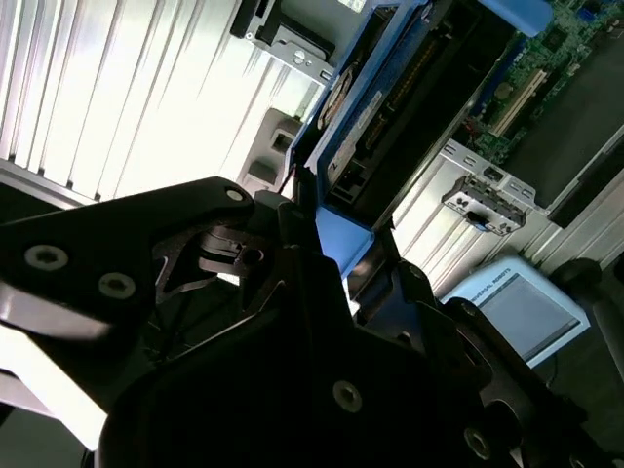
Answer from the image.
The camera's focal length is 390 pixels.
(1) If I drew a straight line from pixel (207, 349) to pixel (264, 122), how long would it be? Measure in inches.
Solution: 18.0
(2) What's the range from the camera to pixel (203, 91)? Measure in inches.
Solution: 19.0
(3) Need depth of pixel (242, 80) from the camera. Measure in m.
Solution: 0.476
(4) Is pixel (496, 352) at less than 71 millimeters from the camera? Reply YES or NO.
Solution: NO
